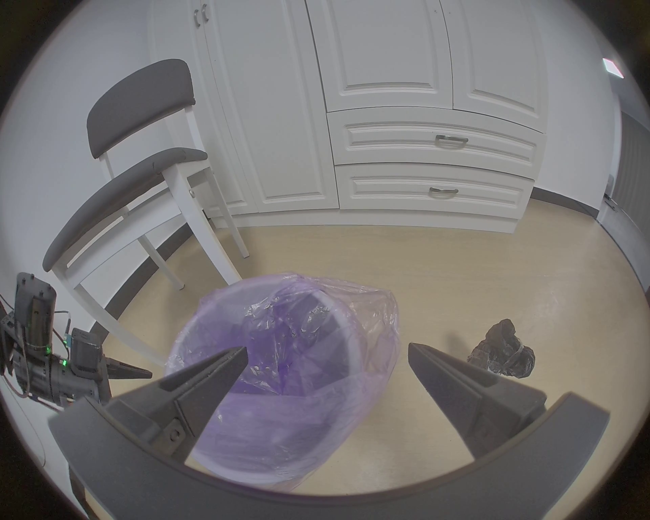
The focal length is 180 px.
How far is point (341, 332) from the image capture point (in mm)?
163

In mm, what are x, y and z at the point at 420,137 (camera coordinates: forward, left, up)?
(434, -300, 383)

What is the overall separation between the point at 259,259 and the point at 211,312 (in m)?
0.480

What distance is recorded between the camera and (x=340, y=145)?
52.3cm

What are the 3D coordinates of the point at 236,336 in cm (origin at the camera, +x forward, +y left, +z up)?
(23.1, 13.1, -11.3)

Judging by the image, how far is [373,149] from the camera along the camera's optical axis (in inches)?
19.85

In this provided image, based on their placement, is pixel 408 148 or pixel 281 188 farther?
pixel 281 188

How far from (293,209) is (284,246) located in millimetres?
181

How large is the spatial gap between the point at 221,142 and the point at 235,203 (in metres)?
0.302

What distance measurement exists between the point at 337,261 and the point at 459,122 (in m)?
0.610

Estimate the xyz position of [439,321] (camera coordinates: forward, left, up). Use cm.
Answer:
(37.6, -28.6, -15.0)

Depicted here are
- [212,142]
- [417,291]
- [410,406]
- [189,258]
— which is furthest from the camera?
[189,258]

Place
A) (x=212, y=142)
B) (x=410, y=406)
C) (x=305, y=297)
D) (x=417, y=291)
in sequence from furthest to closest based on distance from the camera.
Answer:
(x=212, y=142) > (x=417, y=291) > (x=410, y=406) > (x=305, y=297)

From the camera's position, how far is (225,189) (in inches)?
29.69

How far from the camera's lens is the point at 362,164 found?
0.555m

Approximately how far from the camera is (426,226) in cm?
66.1

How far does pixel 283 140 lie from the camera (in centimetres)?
55.2

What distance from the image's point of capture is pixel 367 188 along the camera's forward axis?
612 mm

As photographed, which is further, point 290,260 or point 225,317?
point 290,260

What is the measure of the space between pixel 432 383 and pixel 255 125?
788 millimetres

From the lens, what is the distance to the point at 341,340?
0.523 ft

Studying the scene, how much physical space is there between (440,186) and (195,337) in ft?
2.515
